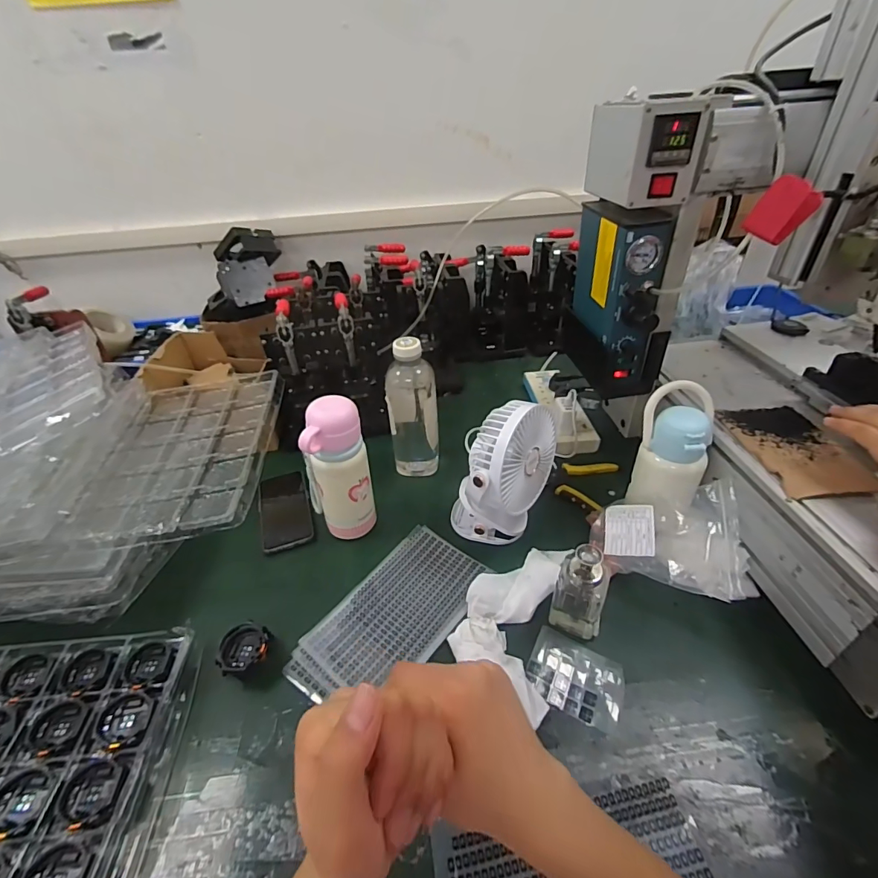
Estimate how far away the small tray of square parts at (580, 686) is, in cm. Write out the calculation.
Edges: (530, 655), (622, 706)
Physical span ≈ 11.5 cm
Span in pixels = √((622 - 530)² + (706 - 655)²) = 105 px
Focal length ≈ 430 px
Distance from the camera = focal length · physical span / span in pixels = 430 · 11.5 / 105 = 47.1 cm
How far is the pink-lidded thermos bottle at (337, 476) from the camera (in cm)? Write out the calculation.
Edges: (322, 396), (353, 540)
Physical span ≈ 20.2 cm
Span in pixels = √((353 - 322)² + (540 - 396)²) = 147 px
Distance from the camera = focal length · physical span / span in pixels = 430 · 20.2 / 147 = 59.1 cm
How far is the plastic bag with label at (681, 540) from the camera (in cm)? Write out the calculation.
Edges: (606, 557), (749, 557)
Physical span ≈ 18.2 cm
Span in pixels = 749 - 606 = 143 px
Distance from the camera = focal length · physical span / span in pixels = 430 · 18.2 / 143 = 54.7 cm
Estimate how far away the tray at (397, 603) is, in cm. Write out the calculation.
Edges: (313, 702), (466, 554)
Physical span ≈ 26.7 cm
Span in pixels = √((466 - 313)² + (702 - 554)²) = 213 px
Distance from the camera = focal length · physical span / span in pixels = 430 · 26.7 / 213 = 53.9 cm
